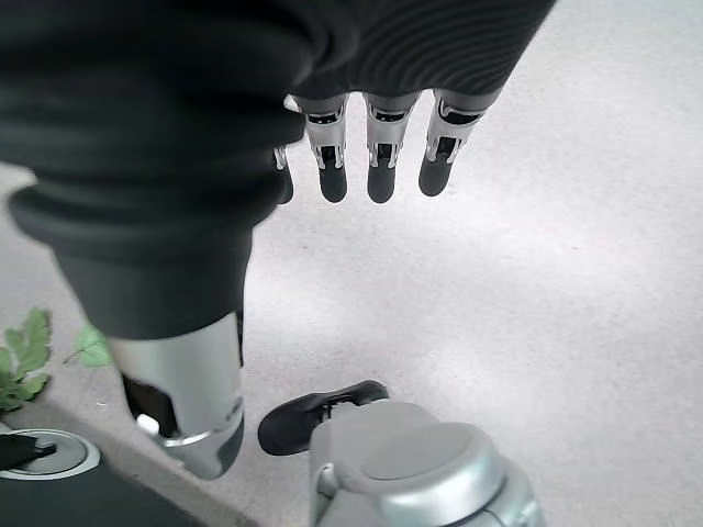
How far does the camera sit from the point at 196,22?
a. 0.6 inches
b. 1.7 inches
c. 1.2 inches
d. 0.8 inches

b

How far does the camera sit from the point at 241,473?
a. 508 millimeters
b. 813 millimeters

a

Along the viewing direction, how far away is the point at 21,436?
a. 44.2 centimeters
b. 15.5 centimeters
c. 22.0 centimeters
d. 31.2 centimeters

a

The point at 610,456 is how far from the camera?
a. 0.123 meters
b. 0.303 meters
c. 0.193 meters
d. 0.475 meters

d

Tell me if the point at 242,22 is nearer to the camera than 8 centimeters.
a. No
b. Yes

b

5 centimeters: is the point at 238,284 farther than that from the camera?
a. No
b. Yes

b

